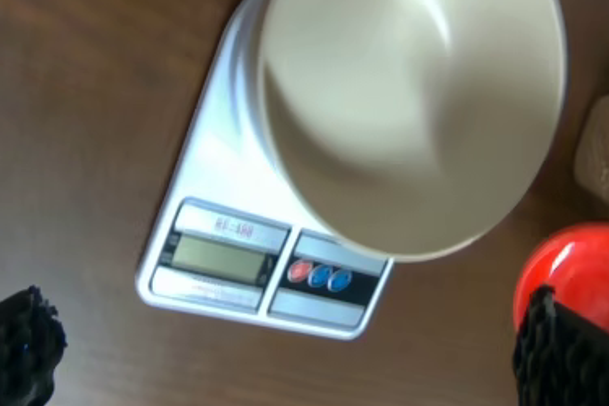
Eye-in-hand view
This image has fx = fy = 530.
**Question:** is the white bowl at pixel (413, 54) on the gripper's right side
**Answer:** Yes

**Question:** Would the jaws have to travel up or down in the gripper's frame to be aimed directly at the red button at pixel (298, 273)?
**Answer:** Shift down.

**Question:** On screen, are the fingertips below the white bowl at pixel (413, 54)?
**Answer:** Yes.

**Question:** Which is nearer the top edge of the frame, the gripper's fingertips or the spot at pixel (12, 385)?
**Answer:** The gripper's fingertips are closer to the top edge than the spot at pixel (12, 385).

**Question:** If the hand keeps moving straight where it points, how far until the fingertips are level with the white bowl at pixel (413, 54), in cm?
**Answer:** Something like 22.4 cm.

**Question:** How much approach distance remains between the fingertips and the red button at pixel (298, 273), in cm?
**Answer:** Around 17.8 cm forward.

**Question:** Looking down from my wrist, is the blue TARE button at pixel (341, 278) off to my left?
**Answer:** No

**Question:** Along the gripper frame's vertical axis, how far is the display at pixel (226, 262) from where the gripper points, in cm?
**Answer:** It's 11.9 cm down in the gripper's frame.

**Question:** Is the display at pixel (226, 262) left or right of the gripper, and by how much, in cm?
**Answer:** 3.7 cm left.

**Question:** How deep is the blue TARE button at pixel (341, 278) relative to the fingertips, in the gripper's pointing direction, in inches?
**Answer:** Still 7.3 in.

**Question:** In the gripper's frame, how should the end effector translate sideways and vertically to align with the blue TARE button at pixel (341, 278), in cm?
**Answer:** Shift 3.1 cm right and 14.8 cm down.

